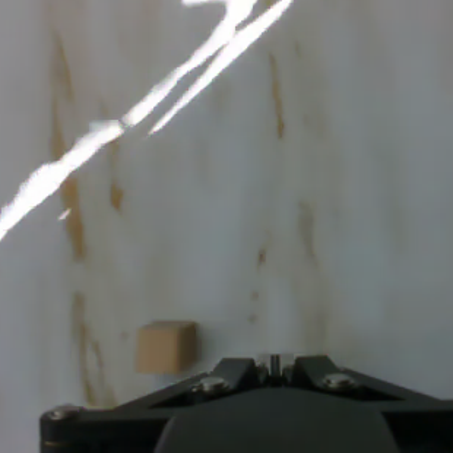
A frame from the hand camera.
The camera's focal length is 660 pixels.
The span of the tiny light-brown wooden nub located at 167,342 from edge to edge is 2.6 centimetres.
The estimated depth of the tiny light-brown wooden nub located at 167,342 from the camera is 27.7 centimetres.
